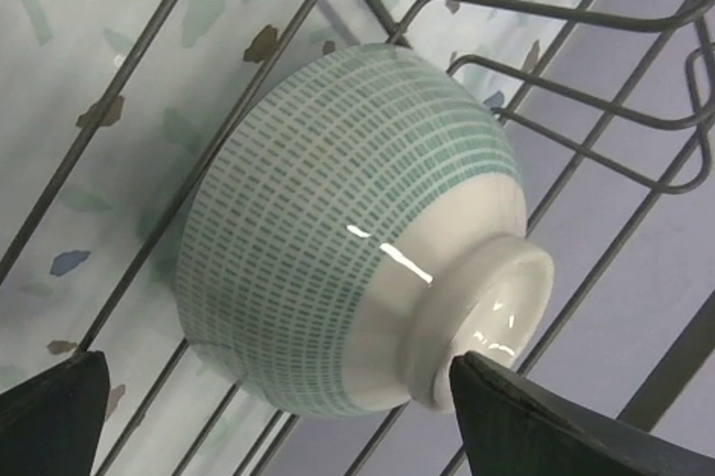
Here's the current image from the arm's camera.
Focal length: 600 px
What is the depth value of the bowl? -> 134 mm
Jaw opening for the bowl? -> 94 mm
